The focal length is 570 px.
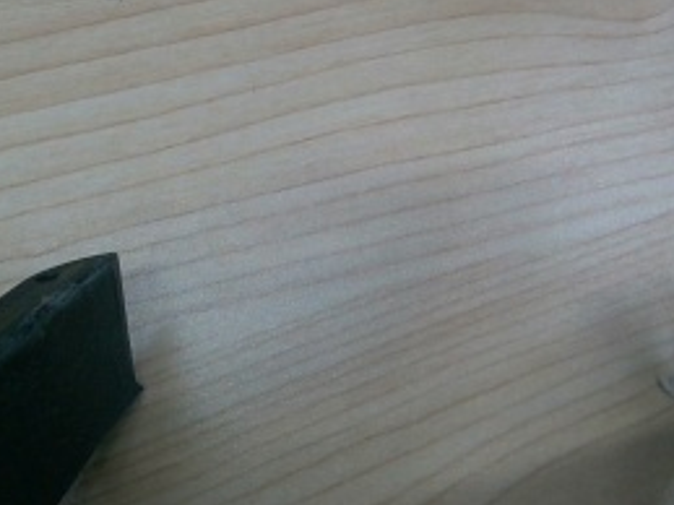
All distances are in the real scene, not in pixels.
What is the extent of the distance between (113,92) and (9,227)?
3.6 cm

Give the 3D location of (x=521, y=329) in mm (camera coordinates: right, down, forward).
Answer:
(33, 14, 100)

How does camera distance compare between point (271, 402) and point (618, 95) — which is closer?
point (271, 402)

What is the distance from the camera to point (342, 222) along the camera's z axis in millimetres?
110

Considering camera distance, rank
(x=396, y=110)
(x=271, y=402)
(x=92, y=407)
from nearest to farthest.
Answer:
(x=92, y=407)
(x=271, y=402)
(x=396, y=110)

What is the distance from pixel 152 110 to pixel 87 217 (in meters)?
0.028

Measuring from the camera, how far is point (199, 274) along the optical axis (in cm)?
10.6

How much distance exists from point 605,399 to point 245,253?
0.069m

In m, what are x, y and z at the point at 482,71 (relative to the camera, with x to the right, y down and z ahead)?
(0.033, -0.040, 0.126)

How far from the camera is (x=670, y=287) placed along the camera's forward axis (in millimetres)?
103

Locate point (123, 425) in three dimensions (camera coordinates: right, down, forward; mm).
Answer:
(-36, 29, 95)

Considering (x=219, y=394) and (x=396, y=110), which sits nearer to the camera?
(x=219, y=394)

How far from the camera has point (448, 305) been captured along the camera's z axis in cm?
10.3

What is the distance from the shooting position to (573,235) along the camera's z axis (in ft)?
0.355

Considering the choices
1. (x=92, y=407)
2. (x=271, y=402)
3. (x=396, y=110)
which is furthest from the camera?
(x=396, y=110)

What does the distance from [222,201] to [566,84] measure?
7.9cm

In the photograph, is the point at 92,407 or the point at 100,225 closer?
the point at 92,407

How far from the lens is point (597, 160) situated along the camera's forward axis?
11.6 centimetres

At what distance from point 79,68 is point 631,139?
0.121 meters

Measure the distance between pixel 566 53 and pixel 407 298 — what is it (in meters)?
0.071

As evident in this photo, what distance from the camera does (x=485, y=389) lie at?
96 mm

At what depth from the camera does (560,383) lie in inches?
3.78

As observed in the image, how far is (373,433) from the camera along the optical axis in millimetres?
93
